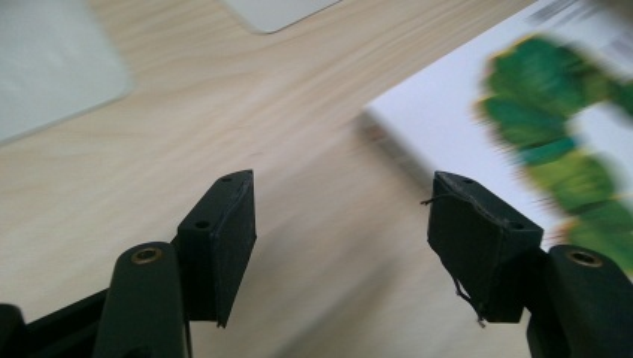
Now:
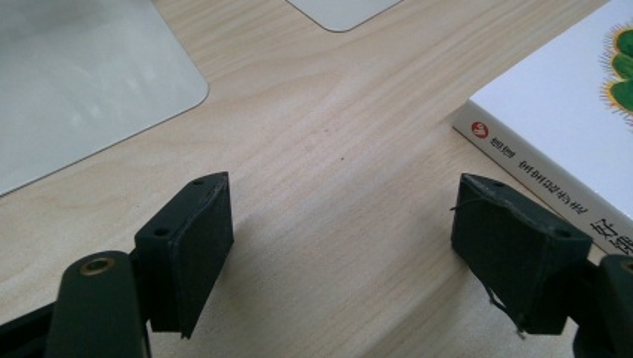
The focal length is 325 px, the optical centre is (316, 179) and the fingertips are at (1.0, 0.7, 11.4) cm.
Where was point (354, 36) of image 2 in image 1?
[277, 39]
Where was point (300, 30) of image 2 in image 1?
[227, 29]
